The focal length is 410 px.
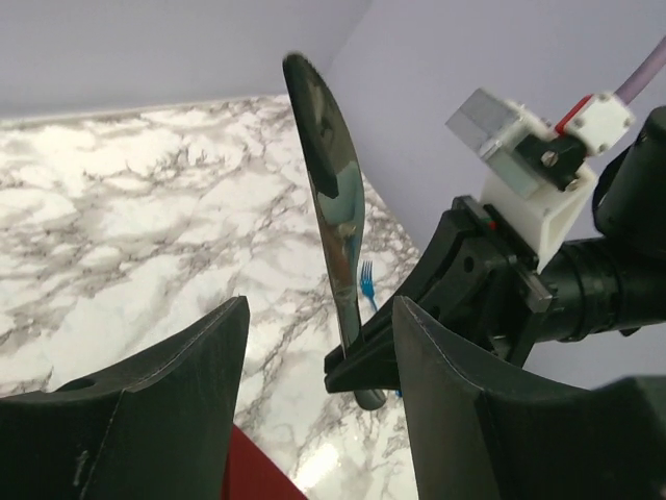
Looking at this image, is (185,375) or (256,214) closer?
(185,375)

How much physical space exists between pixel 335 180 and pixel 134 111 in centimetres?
53.8

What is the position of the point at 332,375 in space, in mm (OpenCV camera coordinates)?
(-2, 70, 237)

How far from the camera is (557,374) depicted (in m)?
0.74

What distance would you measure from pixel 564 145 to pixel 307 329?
452 millimetres

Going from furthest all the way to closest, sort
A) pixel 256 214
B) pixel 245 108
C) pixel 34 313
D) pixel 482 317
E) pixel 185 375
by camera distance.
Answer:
1. pixel 245 108
2. pixel 256 214
3. pixel 34 313
4. pixel 482 317
5. pixel 185 375

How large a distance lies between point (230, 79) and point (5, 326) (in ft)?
1.56

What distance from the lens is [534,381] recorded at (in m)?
0.07

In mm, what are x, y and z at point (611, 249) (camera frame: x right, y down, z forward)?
(152, -3, 223)

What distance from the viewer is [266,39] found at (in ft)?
2.09

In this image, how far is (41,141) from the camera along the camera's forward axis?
48.9cm

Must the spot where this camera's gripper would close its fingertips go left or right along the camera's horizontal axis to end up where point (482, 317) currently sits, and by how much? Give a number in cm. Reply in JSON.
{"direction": "right", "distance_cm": 7.8}

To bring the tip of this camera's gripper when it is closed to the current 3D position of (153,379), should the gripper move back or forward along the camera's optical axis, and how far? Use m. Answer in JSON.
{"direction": "back", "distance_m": 0.074}

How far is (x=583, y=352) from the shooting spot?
2.287 feet

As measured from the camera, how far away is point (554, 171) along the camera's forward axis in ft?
0.54

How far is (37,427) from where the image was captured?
1.88 inches

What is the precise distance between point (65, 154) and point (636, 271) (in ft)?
1.92

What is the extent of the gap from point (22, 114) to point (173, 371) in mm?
569

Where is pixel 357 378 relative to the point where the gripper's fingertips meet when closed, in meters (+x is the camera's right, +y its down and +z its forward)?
(0.019, 0.053, 0.087)

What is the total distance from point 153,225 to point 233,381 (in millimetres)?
442

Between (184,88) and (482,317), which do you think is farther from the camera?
(184,88)

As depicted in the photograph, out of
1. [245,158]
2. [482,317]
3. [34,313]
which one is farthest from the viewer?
[245,158]

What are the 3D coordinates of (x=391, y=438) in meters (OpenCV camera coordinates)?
(0.077, 0.251, 0.556)

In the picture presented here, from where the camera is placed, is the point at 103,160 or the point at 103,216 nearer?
the point at 103,216

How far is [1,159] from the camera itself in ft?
1.49

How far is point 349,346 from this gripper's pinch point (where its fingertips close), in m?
0.09

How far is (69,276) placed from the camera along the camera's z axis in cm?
43.5
